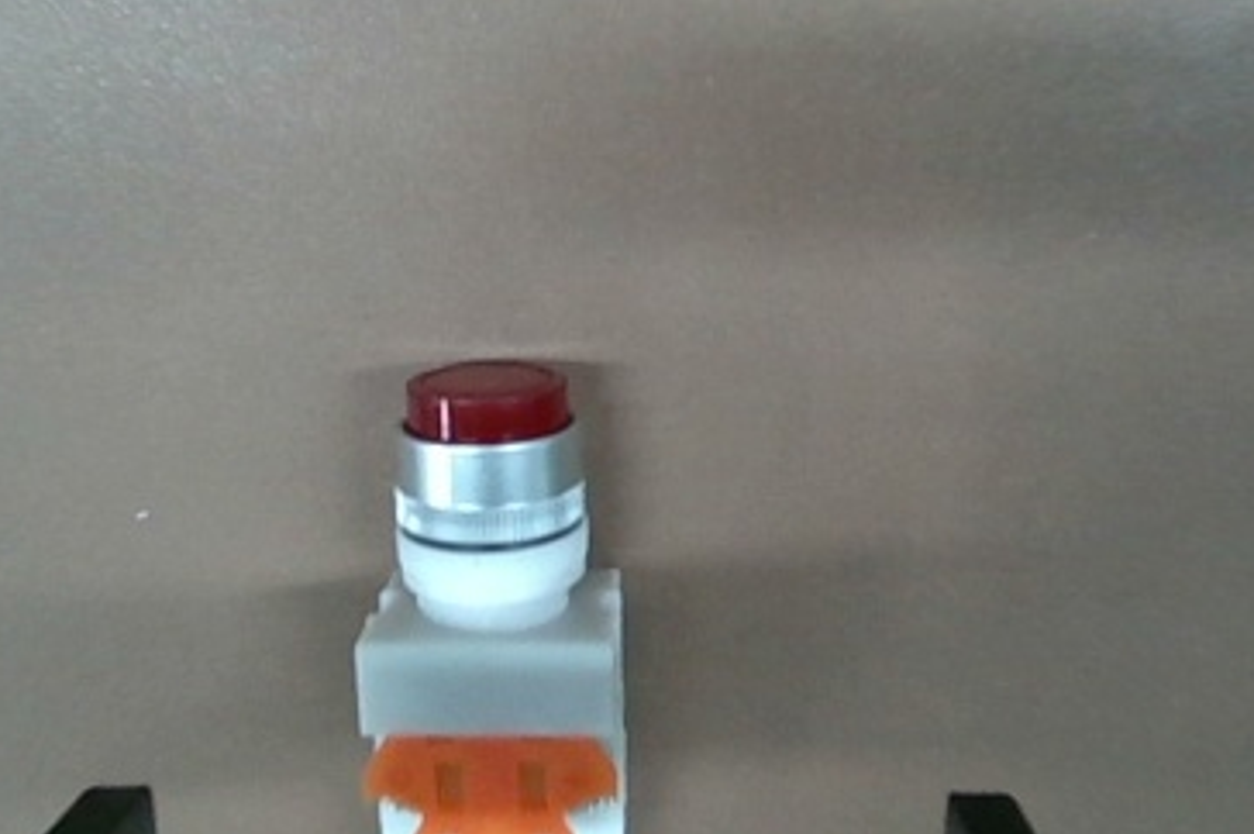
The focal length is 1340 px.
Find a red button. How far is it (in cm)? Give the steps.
Location: (480, 401)
Opposite edges: (408, 403), (566, 403)
Apparent size = 566 − 408 = 158 px
Physical size ≈ 2.2 cm
Distance = focal length × physical size / apparent size = 1340 × 2.2 / 158 = 18.7 cm
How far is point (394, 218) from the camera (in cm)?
20.2
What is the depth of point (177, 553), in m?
0.214
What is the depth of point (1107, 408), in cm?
21.0
